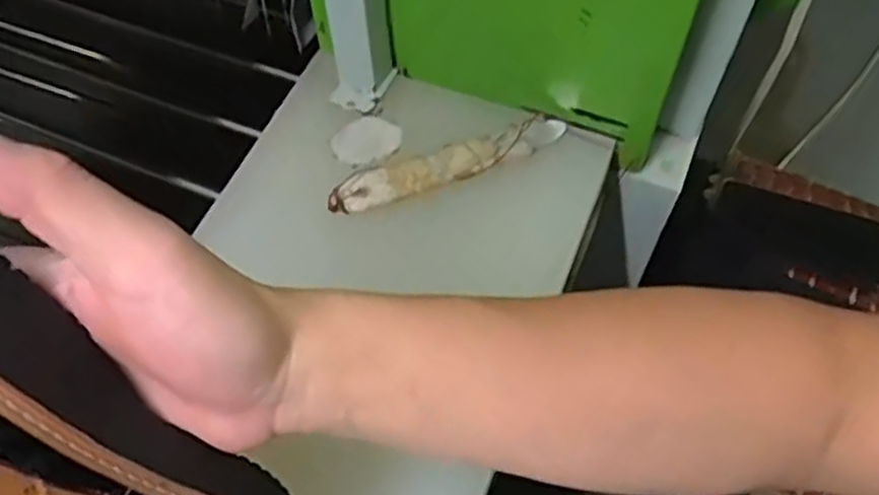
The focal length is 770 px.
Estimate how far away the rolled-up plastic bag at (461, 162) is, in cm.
53.1
